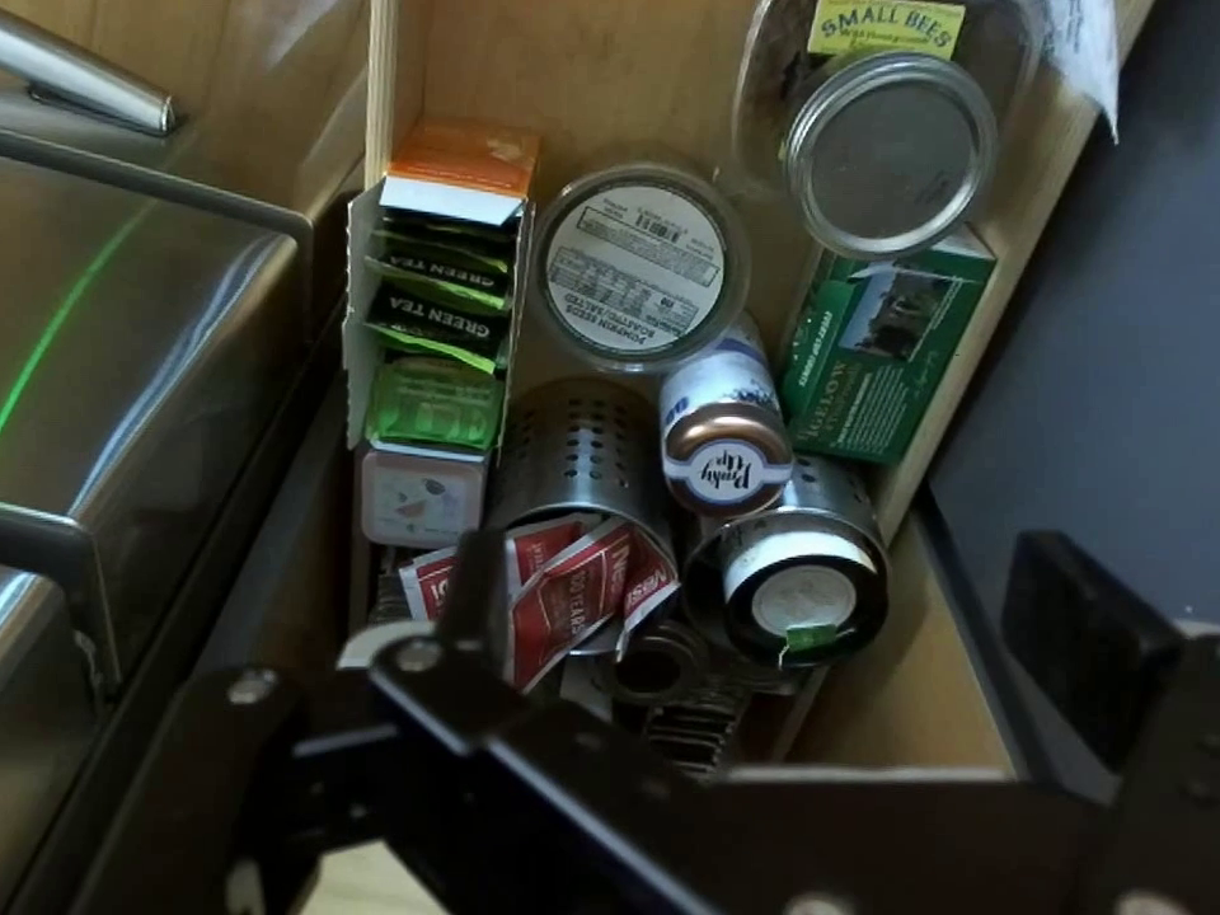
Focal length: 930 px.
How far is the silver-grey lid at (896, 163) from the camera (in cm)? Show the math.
Actual span ≈ 8.7 cm
Opposite edges: (856, 63), (930, 246)
Span in pixels = √((930 − 856)² + (246 − 63)²) = 197 px
Depth = focal length × actual span ÷ span in pixels = 930 × 8.7 ÷ 197 = 41.1 cm
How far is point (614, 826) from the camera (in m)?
0.081
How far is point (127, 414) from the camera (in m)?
0.324
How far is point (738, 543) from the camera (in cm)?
51.1
